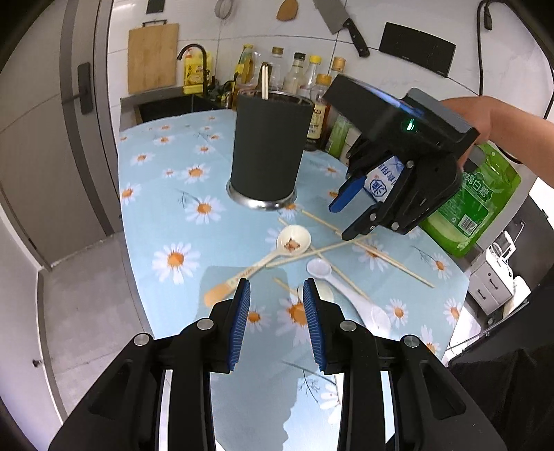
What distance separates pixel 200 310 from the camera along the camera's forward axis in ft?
0.666

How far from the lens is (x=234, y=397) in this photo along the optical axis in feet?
0.486

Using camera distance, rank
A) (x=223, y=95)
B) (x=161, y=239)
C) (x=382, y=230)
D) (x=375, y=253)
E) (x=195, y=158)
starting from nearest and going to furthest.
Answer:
1. (x=161, y=239)
2. (x=375, y=253)
3. (x=382, y=230)
4. (x=195, y=158)
5. (x=223, y=95)

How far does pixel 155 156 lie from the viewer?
0.395m

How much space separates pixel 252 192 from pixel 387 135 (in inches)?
8.98

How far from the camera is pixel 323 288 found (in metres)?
0.246

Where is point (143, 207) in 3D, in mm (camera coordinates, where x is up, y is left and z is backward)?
(39, 213, -287)

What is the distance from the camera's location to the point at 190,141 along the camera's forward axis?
0.462m

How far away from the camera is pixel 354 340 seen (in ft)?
0.225

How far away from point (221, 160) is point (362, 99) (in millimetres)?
354

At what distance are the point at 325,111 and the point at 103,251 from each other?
153.5cm

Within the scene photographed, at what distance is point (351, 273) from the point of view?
0.270m

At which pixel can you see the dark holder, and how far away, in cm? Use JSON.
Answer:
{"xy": [268, 152], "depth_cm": 26.6}

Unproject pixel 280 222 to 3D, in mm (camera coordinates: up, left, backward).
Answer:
(14, -3, -313)

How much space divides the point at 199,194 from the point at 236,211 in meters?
0.073

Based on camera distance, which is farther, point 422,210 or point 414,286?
point 414,286

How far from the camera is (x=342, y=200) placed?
251 mm

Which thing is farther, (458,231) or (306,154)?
(306,154)
